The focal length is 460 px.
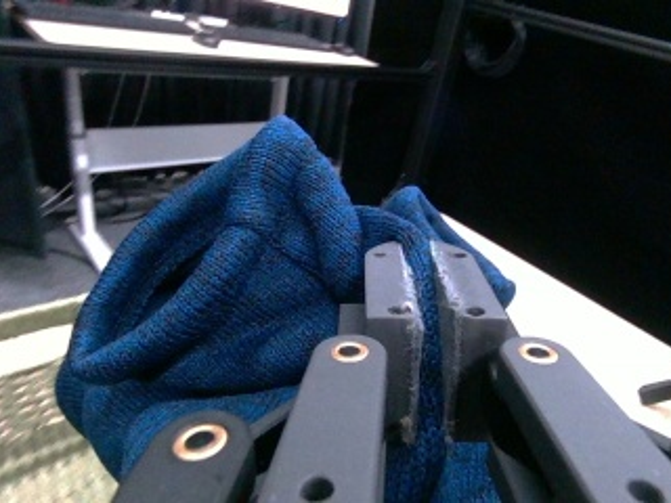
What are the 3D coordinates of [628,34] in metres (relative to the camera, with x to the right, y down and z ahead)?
(0.836, -0.621, 1.221)

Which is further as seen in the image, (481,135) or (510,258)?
(481,135)

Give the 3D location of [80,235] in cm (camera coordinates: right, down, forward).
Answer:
(-89.6, -5.6, 169.1)

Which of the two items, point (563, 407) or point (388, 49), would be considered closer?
point (563, 407)

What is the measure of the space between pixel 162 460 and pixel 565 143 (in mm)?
1636

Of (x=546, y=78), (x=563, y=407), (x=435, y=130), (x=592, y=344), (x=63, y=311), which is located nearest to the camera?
(x=563, y=407)

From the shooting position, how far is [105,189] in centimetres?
198.1

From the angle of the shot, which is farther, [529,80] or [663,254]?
[529,80]

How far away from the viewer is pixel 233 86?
6.861 ft

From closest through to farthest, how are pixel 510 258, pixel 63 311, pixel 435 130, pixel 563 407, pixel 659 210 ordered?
pixel 563 407
pixel 63 311
pixel 510 258
pixel 659 210
pixel 435 130

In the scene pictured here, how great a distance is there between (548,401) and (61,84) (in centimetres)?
198.0

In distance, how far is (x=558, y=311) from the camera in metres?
0.627

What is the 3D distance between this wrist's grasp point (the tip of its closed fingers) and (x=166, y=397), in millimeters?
70

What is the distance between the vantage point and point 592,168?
4.576ft

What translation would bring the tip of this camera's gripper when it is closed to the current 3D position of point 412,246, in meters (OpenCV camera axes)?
(0.003, -0.009, 0.022)

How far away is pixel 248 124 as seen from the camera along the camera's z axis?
197.4 cm

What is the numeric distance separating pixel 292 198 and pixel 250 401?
0.183 ft

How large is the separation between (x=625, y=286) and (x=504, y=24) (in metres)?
0.973

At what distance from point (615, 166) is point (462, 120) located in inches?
22.85

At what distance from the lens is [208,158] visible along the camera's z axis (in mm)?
1942

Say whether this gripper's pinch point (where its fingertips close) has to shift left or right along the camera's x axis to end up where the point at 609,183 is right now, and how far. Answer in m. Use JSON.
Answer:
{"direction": "right", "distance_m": 0.848}

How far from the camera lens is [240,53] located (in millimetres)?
1296

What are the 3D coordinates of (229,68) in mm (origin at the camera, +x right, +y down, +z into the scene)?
(-275, -484, 1227)

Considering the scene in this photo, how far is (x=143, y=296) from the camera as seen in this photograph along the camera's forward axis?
5.52 inches

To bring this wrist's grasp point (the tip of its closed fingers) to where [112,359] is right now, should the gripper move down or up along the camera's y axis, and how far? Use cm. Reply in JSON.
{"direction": "down", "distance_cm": 1.8}

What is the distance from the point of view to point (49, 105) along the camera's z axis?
5.493ft

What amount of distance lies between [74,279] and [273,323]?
5.420ft
